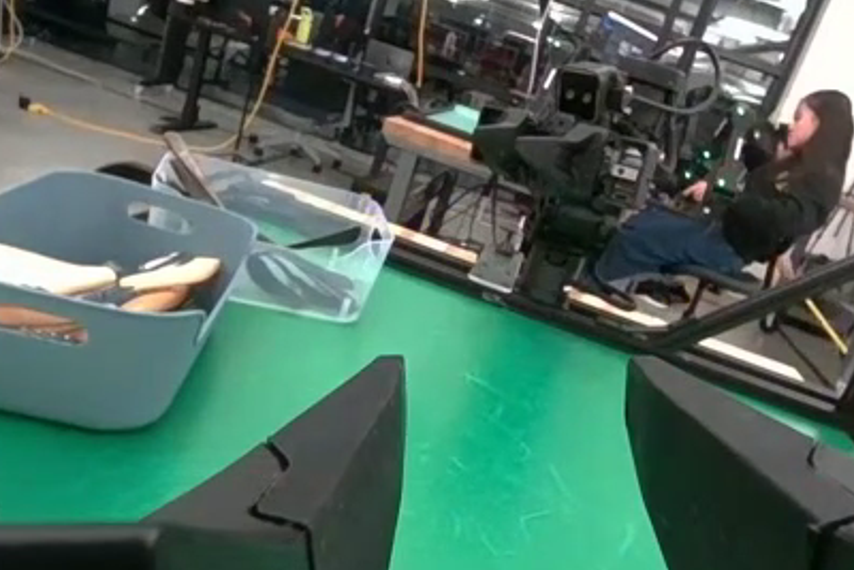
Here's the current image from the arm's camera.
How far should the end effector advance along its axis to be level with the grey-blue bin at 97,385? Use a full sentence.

Measured along the approach axis, the fingertips are short of the grey-blue bin at 97,385 by 7.6 inches.

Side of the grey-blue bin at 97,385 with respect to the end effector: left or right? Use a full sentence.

In the photo, the grey-blue bin at 97,385 is found to the left of the gripper.

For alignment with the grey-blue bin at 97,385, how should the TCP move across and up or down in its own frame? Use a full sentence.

To center the grey-blue bin at 97,385 on the tool axis, the gripper moves 7.2 inches left and 4.4 inches down.

